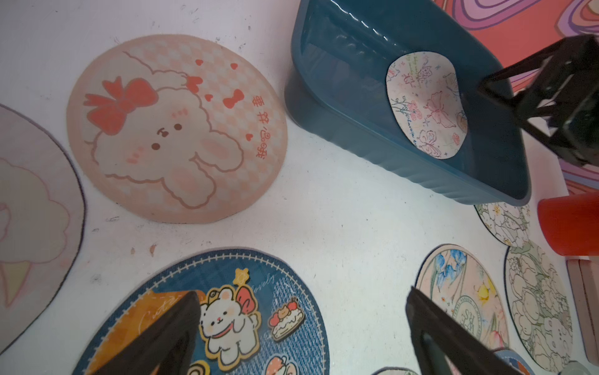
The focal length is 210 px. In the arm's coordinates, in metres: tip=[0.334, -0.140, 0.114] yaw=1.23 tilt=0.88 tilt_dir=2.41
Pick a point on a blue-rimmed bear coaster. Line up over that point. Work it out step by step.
Blue-rimmed bear coaster: at (226, 321)
Spot straight below the gripper: (251, 282)
Offset right in the image ≈ -0.018 m
Offset up in the image ≈ -0.026 m
Image right, in the arm's axes = (cos(yaw), sin(yaw)) = (cos(1.23), sin(1.23)) = (0.334, 0.942)
Image up, in the arm's axes = (-sin(yaw), cos(yaw)) = (-0.942, 0.334)
Move = offset right * image right + offset up * image up = -0.018 * (0.334, 0.942) + (-0.026) * (-0.942, 0.334) = (0.018, -0.026) m
Goal = tip + move = (0.334, -0.140) + (0.018, -0.026) = (0.352, -0.166) m
Length of the move = sqrt(0.018^2 + (-0.026)^2) = 0.032 m
Lined up before the move (within 0.02 m)? 0.032 >= 0.02, so no
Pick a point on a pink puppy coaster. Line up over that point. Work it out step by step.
Pink puppy coaster: at (177, 130)
Spot straight below the gripper: (251, 282)
Offset right in the image ≈ -0.077 m
Offset up in the image ≈ 0.120 m
Image right, in the arm's axes = (cos(yaw), sin(yaw)) = (cos(1.23), sin(1.23)) = (0.334, 0.942)
Image up, in the arm's axes = (-sin(yaw), cos(yaw)) = (-0.942, 0.334)
Move = offset right * image right + offset up * image up = -0.077 * (0.334, 0.942) + 0.120 * (-0.942, 0.334) = (-0.139, -0.032) m
Goal = tip + move = (0.334, -0.140) + (-0.139, -0.032) = (0.195, -0.172) m
Length of the move = sqrt((-0.139)^2 + (-0.032)^2) = 0.143 m
Lined up before the move (within 0.02 m)? 0.143 >= 0.02, so no
